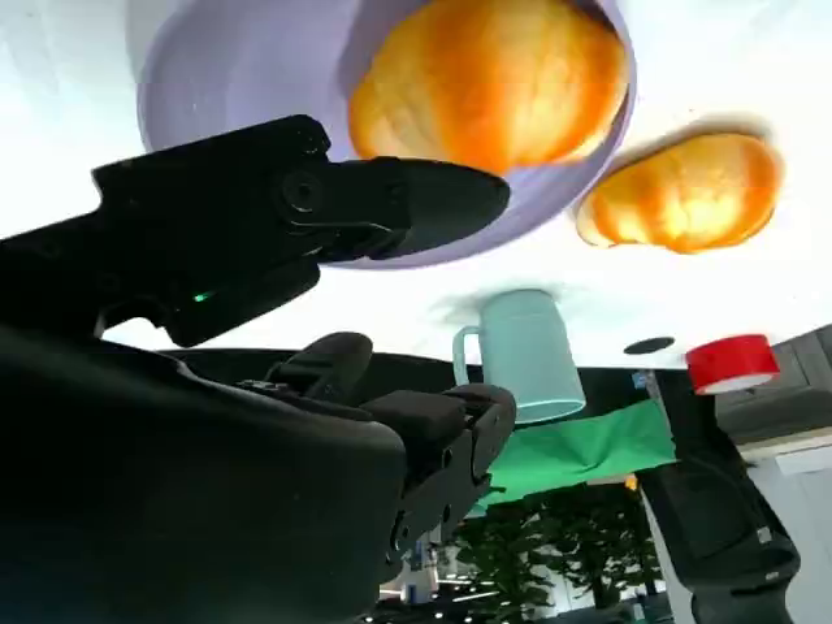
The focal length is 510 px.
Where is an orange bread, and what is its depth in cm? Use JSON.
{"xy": [492, 85], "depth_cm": 16.9}
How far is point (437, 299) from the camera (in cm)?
41.6
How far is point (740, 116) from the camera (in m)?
0.25
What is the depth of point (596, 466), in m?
0.93
